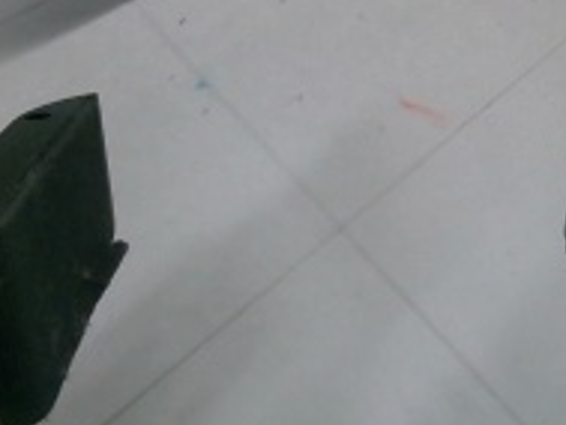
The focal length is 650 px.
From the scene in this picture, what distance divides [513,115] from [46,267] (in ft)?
0.45

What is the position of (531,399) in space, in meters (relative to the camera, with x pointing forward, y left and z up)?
(0.144, -0.056, -0.042)

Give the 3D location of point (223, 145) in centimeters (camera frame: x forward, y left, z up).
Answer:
(15.8, 1.4, 1.6)

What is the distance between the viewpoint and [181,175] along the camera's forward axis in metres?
0.15

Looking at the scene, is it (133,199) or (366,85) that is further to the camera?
(366,85)

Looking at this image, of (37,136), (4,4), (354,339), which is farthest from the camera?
(4,4)

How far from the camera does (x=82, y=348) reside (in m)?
0.13

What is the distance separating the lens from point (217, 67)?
0.17 meters

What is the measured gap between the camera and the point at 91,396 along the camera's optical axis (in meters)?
0.13

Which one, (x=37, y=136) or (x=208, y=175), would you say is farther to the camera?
(x=208, y=175)

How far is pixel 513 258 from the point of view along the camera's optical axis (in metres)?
0.16

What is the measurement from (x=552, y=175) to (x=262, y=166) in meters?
0.08

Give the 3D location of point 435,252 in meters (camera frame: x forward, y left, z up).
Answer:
(0.155, -0.037, -0.010)

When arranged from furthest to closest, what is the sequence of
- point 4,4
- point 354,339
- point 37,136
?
1. point 4,4
2. point 354,339
3. point 37,136

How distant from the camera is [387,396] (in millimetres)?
139

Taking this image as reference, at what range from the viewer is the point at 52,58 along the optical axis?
160 mm

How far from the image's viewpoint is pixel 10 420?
80mm

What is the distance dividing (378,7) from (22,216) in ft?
0.45

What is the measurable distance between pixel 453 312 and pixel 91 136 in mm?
92

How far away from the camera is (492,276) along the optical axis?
15.5 centimetres

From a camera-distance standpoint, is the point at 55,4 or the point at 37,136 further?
the point at 55,4

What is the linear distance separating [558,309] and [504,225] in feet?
0.08
